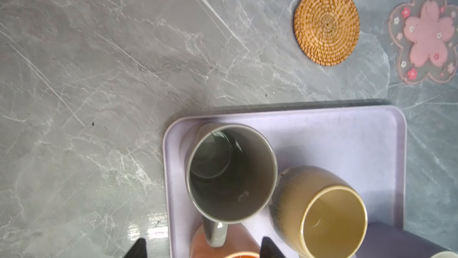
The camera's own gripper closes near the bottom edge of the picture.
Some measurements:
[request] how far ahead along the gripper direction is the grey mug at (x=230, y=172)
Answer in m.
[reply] 0.152m
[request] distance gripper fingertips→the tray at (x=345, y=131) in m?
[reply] 0.317m
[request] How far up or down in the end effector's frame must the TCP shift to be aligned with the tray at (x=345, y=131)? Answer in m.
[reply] 0.052m down
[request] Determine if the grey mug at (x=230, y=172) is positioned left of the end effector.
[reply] no
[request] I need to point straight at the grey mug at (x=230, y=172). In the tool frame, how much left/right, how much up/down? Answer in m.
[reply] 0.033m to the right, then 0.073m down
